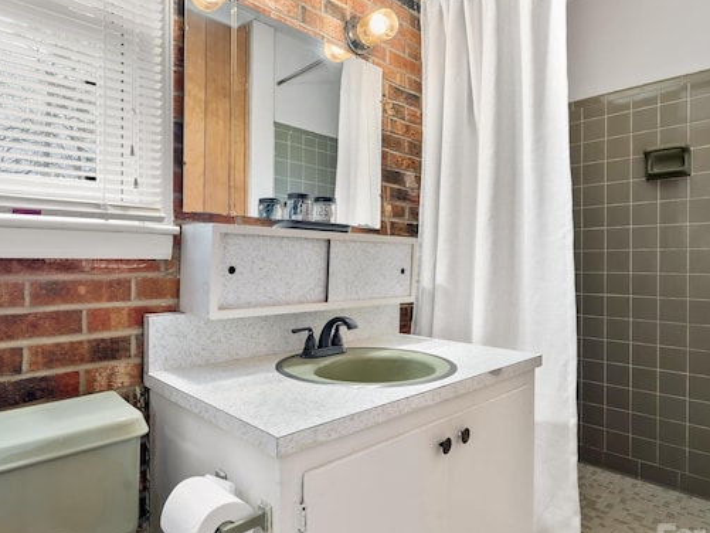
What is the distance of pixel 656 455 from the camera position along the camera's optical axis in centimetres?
223

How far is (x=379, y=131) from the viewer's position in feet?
6.21

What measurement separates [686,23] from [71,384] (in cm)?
283

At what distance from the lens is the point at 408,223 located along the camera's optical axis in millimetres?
2089

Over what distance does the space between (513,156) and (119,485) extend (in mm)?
1616

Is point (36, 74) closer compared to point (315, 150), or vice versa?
point (36, 74)

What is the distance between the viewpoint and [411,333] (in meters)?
2.04

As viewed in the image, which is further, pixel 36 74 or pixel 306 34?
pixel 306 34

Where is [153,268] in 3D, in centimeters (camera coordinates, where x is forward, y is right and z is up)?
(125, -55, -1)

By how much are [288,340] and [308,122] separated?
29.5 inches

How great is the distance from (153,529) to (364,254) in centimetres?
99

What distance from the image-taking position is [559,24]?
5.35ft

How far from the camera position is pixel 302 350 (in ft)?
4.87

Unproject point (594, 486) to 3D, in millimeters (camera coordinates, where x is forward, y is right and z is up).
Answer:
(2214, 1147, -1055)

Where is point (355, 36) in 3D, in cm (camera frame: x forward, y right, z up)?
(178, 0, 89)

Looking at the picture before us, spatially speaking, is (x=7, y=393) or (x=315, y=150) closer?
(x=7, y=393)

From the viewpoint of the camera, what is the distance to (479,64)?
1856mm

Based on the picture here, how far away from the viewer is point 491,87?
5.79 feet

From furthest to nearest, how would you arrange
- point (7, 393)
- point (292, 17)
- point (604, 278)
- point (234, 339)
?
point (604, 278) → point (292, 17) → point (234, 339) → point (7, 393)

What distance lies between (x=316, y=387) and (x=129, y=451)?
0.41 m

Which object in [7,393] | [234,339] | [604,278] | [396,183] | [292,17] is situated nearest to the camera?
[7,393]

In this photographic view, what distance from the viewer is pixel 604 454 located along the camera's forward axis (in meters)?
2.39

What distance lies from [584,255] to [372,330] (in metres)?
1.40
